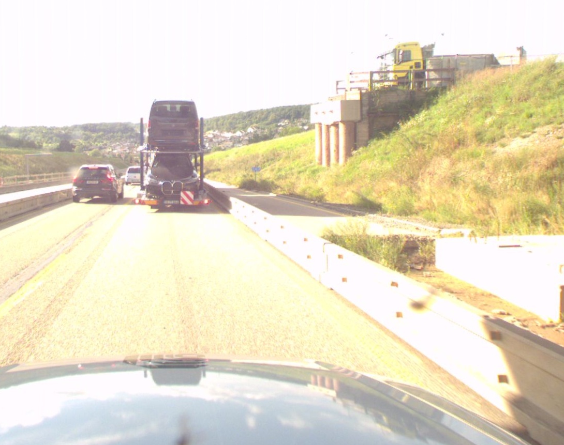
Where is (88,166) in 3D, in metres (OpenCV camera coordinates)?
(-7.94, -2.18, 19.20)

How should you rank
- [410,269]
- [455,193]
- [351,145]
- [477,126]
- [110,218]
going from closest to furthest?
[410,269] → [110,218] → [455,193] → [477,126] → [351,145]

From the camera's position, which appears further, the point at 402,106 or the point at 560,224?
the point at 402,106

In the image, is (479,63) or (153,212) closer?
(153,212)

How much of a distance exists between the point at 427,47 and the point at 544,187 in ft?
67.5

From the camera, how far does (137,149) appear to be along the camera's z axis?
649 inches

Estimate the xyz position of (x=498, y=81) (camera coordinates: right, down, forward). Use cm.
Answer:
(965, -665, 2619)

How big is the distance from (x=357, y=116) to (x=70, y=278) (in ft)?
87.9

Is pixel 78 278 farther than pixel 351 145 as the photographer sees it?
No

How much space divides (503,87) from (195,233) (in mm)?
19459

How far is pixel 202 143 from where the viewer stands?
19540 mm

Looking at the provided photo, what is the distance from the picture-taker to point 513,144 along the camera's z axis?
17419mm

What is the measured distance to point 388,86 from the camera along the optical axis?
1338 inches

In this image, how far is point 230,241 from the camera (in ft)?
33.4

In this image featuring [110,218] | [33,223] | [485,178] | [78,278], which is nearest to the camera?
[78,278]

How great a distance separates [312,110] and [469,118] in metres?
13.7

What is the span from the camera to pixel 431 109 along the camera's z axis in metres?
30.2

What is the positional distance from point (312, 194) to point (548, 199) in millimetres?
11157

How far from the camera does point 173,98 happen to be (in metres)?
16.5

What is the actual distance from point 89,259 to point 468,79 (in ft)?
91.9

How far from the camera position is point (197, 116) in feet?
54.4

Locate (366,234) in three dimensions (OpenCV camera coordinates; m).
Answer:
(1.48, 0.20, 10.56)

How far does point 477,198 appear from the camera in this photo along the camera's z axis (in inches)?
560
